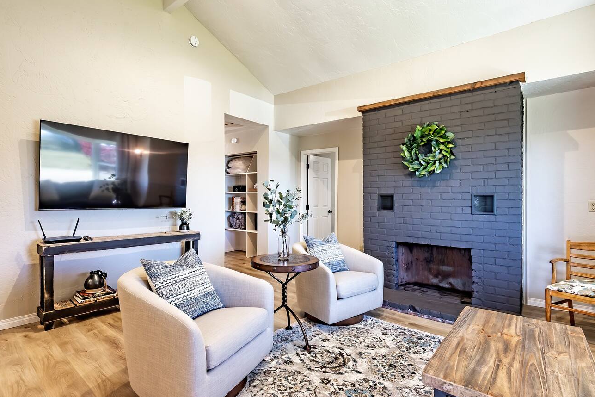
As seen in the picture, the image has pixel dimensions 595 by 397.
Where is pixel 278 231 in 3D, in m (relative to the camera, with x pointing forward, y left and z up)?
(5.35, 0.34, -0.58)

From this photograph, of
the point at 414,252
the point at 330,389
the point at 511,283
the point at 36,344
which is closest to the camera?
the point at 330,389

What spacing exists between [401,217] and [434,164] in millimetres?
736

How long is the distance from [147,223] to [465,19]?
13.8ft

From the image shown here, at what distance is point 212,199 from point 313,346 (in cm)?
271

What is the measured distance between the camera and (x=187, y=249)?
12.7ft

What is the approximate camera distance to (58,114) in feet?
10.0

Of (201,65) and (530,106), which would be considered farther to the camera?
(201,65)

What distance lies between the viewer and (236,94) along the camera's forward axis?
4.74m

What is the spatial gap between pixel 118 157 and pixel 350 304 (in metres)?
2.84

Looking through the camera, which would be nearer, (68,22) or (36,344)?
(36,344)

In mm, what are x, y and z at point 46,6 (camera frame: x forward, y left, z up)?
(2979, 2393, 1829)

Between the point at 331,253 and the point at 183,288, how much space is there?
5.05 ft

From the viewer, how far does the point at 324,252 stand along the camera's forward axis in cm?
298

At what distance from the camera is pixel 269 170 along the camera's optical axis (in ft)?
17.4

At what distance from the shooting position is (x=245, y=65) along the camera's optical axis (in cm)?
486

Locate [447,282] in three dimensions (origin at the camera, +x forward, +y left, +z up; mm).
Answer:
(3551, -1772, -986)

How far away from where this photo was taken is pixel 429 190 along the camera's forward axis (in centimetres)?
346

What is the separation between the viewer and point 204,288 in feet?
6.53

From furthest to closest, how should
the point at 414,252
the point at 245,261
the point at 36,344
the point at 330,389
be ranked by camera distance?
1. the point at 245,261
2. the point at 414,252
3. the point at 36,344
4. the point at 330,389

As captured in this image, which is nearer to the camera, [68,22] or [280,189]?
[68,22]

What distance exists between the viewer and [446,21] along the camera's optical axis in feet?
10.6

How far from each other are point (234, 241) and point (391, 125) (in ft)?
14.2
